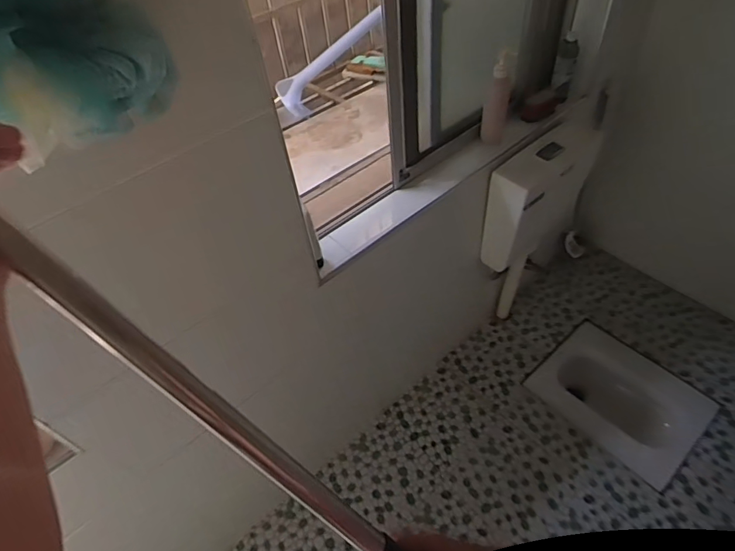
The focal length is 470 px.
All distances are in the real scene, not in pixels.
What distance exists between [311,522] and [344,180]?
3.436 feet

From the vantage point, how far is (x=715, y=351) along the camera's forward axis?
67.48 inches

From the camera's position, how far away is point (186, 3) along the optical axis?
0.591 metres

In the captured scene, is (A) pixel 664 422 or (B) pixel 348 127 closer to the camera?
(B) pixel 348 127

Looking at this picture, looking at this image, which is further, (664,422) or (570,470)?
(664,422)

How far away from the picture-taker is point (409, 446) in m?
1.589

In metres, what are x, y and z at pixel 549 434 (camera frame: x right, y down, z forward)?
(0.620, 0.541, 1.584)

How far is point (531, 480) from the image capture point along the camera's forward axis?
147.6 cm

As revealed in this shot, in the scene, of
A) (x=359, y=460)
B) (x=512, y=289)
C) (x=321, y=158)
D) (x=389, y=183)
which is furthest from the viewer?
(x=512, y=289)

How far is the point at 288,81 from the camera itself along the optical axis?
1.473m

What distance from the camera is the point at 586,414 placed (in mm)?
1618

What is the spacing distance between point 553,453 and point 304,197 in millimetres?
1144

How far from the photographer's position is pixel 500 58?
115.3 centimetres

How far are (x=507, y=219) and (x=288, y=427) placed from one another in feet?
3.185

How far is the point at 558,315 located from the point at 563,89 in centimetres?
92.8

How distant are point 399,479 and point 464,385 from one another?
0.413 metres

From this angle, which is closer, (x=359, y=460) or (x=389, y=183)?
(x=389, y=183)

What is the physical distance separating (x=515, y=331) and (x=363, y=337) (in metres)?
0.620

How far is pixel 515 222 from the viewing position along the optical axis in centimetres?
130.6

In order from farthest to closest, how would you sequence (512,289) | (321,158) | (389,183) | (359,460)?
(512,289) > (359,460) > (321,158) > (389,183)

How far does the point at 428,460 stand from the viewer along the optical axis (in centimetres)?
155.7

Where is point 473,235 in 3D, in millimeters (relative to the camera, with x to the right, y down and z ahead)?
(336, -127, 1478)

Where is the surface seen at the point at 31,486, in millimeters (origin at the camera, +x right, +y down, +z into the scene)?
(-183, 116, 260)
